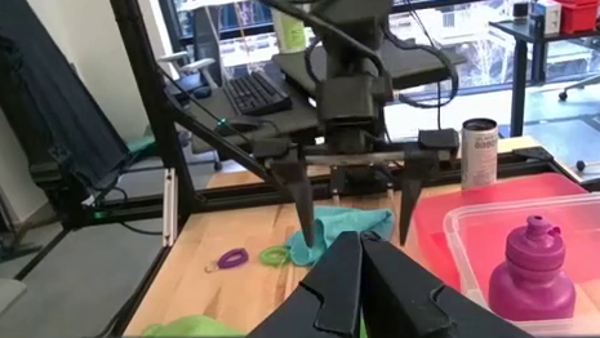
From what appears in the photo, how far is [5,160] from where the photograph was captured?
2.725 metres

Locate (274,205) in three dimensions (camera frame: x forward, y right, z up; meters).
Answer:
(0.864, -0.051, -0.076)

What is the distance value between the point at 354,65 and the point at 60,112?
299.6cm

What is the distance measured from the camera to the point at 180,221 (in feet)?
2.853

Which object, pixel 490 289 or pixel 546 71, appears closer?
pixel 490 289

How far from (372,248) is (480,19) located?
3.889 meters

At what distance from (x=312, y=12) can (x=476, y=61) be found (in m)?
3.665

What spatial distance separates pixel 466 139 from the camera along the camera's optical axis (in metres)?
0.668

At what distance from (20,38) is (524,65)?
10.176 ft

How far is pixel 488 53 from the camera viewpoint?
353.3 cm

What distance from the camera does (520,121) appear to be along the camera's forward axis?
268.7 centimetres

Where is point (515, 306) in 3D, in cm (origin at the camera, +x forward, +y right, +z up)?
(33.9, 18.2, -11.6)

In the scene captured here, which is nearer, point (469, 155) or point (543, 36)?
point (469, 155)

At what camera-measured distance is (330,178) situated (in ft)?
2.857

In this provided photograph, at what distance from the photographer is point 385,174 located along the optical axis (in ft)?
2.764

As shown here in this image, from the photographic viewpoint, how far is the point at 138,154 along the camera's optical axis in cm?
347.9

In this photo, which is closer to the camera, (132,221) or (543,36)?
(132,221)

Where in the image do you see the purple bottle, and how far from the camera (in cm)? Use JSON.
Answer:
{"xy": [532, 267], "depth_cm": 32.3}
